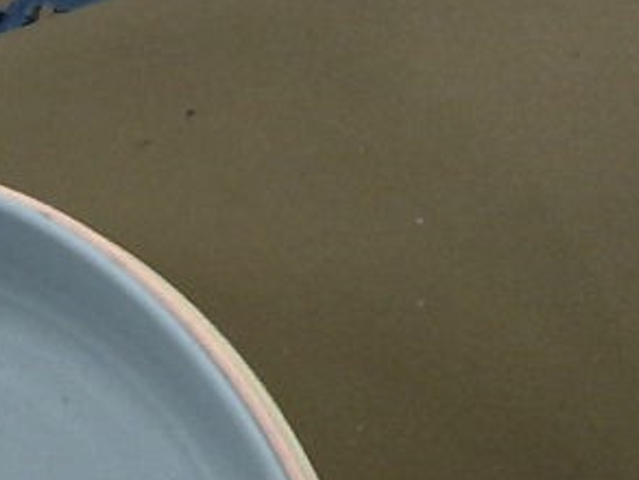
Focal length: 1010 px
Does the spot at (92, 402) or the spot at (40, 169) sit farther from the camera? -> The spot at (40, 169)
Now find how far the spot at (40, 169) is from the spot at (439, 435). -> ~11.4 centimetres
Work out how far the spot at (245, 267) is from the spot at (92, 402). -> ~4.6 centimetres
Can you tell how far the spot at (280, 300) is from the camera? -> ~22.6 centimetres
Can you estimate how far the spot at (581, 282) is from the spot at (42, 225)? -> ~11.1 centimetres
